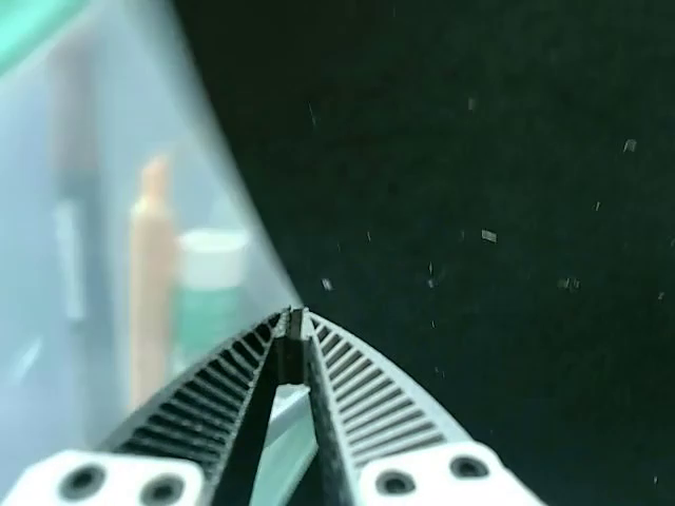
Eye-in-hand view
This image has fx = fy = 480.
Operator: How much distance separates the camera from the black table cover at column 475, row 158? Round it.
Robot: 27 centimetres, roughly.
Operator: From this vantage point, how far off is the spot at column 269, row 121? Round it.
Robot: 33 centimetres from the camera.
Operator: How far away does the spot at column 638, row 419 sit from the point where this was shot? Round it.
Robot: 20 centimetres or so.
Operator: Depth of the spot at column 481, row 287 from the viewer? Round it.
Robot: Roughly 24 centimetres from the viewpoint.
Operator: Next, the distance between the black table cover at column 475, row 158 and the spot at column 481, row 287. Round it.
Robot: 8 centimetres or so.
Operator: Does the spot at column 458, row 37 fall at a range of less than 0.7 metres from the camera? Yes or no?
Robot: Yes
